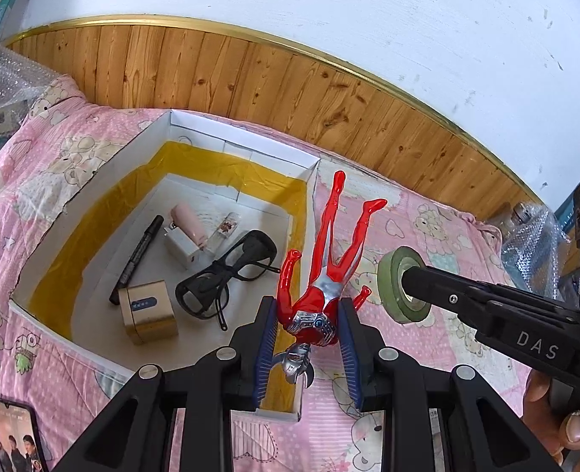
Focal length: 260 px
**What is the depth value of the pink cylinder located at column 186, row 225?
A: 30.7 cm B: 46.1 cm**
A

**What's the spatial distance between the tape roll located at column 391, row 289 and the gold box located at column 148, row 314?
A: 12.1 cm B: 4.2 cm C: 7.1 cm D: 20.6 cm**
D

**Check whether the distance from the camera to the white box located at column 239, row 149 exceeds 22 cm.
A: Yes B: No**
A

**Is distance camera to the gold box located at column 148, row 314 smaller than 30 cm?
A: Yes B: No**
A

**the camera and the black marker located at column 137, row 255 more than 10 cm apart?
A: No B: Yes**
B

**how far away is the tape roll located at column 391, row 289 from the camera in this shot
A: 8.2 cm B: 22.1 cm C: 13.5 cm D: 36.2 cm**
C

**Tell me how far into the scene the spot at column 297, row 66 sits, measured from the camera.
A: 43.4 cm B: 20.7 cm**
A

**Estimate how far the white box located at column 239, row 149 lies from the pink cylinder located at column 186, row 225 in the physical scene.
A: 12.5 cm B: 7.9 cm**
A

